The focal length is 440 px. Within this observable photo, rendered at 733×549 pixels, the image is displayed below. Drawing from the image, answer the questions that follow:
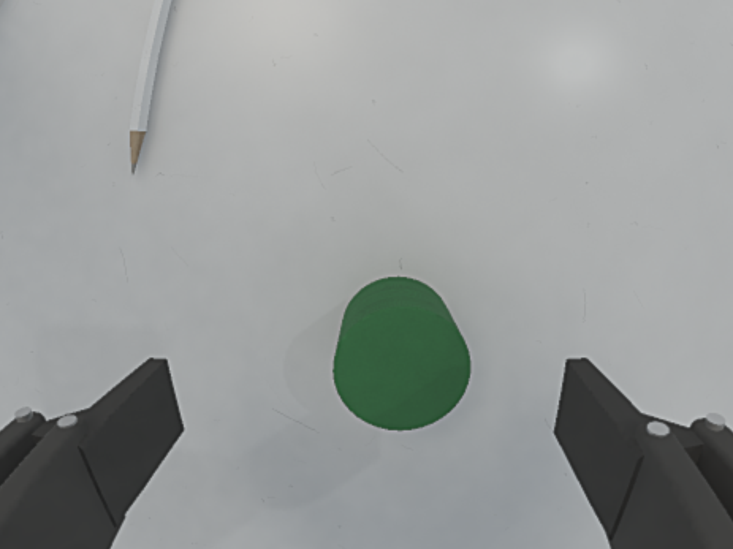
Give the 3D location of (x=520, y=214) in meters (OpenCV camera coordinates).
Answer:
(0.065, -0.026, 0.179)

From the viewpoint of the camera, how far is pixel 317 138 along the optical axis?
0.571 ft

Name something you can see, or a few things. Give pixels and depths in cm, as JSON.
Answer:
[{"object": "cylinder", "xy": [399, 356], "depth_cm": 14.7}, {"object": "pencil", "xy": [151, 62], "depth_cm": 16.0}]

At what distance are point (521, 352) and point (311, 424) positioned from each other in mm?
106

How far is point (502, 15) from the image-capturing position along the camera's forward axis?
160 millimetres

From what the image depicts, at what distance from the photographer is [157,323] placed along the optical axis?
19.3 cm

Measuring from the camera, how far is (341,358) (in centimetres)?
14.7

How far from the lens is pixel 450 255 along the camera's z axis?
0.603ft

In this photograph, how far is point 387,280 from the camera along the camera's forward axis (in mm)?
180

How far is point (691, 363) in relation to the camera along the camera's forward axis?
19.3cm

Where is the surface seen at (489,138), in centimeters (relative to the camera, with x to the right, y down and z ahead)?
(5.1, -5.7, 17.2)

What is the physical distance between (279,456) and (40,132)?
0.681 ft

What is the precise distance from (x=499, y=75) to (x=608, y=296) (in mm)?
113

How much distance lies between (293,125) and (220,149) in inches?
1.29

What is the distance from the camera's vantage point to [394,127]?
0.566ft
